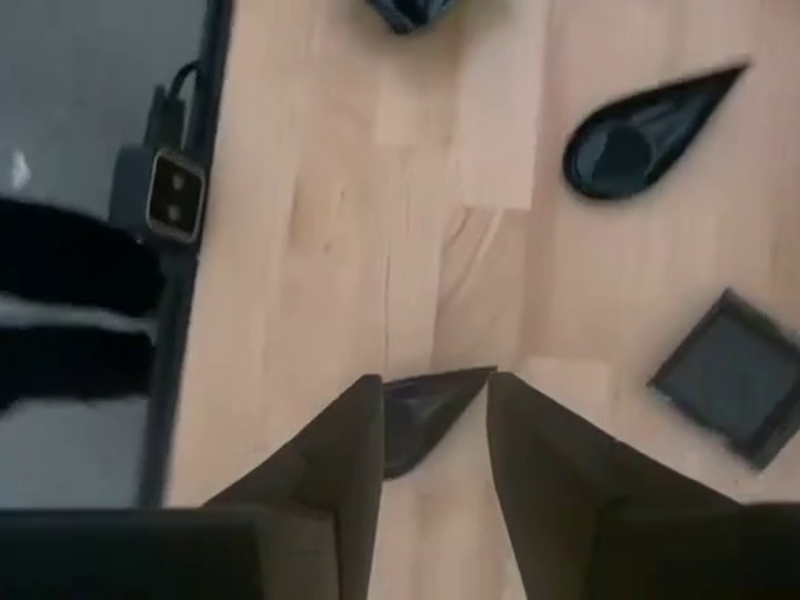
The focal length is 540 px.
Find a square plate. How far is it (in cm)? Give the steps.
Pixel: (740, 382)
Endpoints: (707, 429), (782, 331)
Apparent size = √((782 - 707)² + (429 - 331)²) = 123 px
True size ≈ 6.1 cm
Depth = focal length × true size / apparent size = 540 × 6.1 / 123 = 26.8 cm
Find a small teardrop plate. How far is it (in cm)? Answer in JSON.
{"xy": [425, 414], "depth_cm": 27.4}
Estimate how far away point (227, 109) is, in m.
0.337
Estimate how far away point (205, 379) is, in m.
0.320
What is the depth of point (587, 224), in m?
0.288
